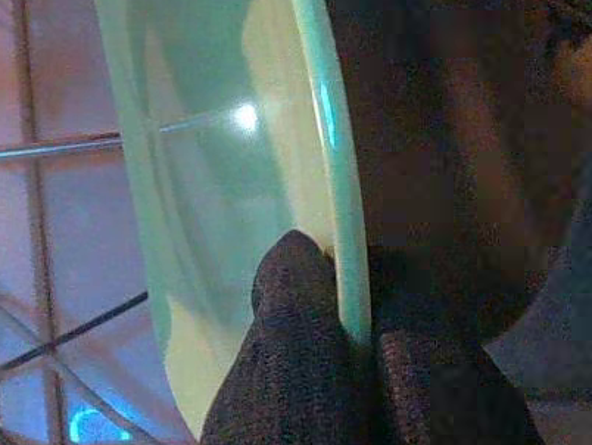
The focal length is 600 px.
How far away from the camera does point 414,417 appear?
0.204 ft

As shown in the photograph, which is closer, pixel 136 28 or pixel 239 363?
pixel 239 363

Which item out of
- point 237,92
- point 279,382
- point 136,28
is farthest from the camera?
point 136,28

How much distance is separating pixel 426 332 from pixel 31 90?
1.830 feet

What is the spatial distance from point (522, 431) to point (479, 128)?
414 millimetres

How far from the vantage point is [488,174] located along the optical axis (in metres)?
0.447

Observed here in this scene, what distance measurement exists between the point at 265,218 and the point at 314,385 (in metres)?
0.096

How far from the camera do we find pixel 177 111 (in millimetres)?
206

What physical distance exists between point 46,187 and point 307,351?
50.8cm

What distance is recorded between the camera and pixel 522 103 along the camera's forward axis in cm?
40.7

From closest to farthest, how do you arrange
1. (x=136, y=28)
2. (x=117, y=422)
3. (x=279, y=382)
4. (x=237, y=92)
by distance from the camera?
1. (x=279, y=382)
2. (x=237, y=92)
3. (x=136, y=28)
4. (x=117, y=422)

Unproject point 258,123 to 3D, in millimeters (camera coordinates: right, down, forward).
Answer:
(-10, -26, 154)

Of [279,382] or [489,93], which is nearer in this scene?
[279,382]

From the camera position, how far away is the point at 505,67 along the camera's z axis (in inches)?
16.49

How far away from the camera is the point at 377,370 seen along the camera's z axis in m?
0.070

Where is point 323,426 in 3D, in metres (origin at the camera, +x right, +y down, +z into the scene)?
(0.003, 0.021, 0.062)

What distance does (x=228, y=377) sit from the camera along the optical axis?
0.232 feet

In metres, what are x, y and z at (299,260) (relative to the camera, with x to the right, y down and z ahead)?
(0.001, 0.006, 0.088)

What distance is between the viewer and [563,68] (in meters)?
0.369

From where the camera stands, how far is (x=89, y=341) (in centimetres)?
50.8

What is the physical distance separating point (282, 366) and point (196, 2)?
12.9cm

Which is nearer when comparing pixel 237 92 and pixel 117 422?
pixel 237 92

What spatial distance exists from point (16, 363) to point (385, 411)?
16.23 inches
